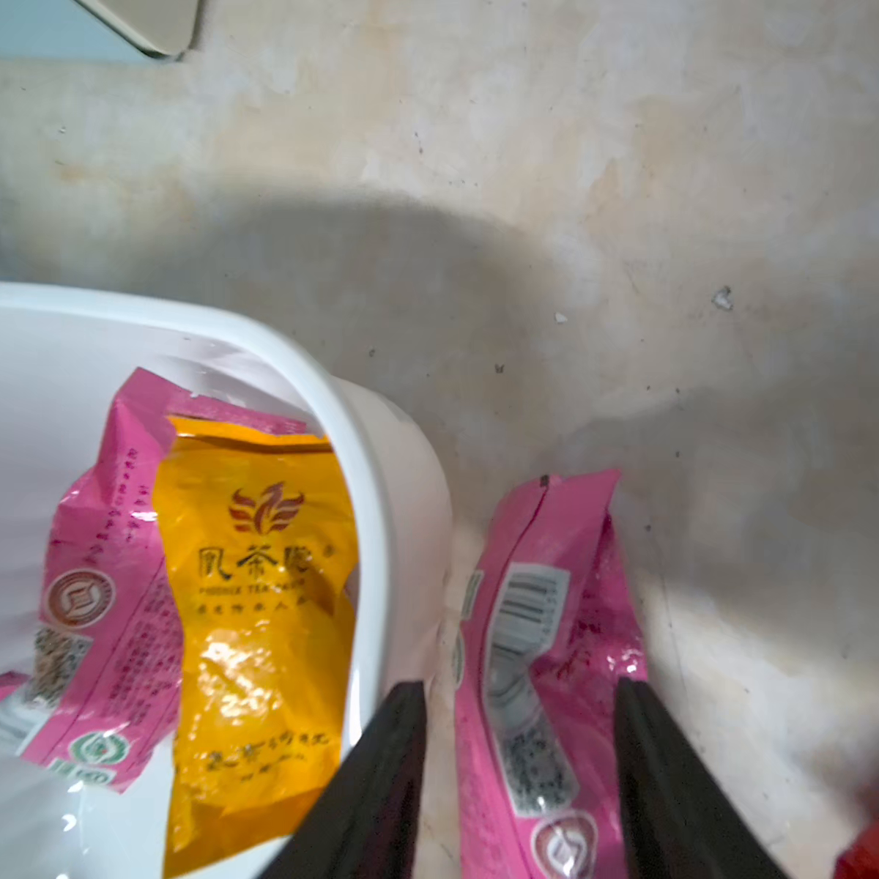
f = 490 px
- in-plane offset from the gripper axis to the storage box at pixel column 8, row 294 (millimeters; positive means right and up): -112, 64
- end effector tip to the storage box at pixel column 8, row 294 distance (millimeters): 139
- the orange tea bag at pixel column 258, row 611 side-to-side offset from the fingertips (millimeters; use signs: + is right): -52
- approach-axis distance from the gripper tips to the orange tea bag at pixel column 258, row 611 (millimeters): 19
